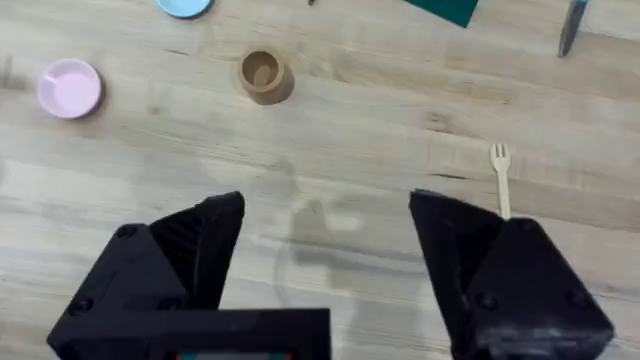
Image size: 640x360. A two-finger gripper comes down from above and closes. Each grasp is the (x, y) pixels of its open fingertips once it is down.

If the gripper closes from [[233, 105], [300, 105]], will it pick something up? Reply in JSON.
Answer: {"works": false, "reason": "slips"}

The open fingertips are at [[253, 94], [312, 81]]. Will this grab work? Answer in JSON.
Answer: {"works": false, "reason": "finger_hits_object"}

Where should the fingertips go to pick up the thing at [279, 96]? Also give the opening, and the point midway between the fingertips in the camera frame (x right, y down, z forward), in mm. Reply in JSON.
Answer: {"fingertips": [[234, 87], [296, 69]], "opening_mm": 81, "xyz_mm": [-75, -123, 466]}

